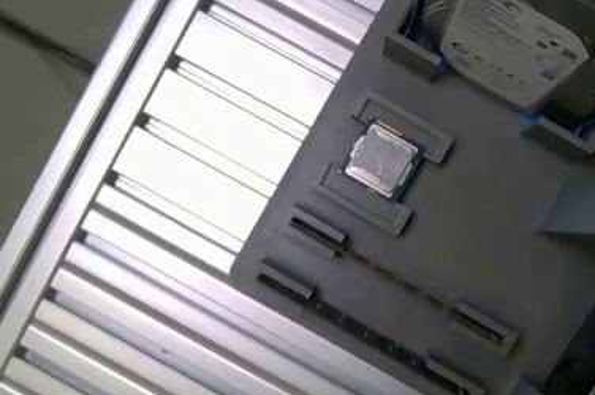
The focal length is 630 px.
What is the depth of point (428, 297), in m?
0.36
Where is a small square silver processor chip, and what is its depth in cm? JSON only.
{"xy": [383, 158], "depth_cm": 35.2}
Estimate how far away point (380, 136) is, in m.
0.35
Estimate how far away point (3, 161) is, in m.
1.16
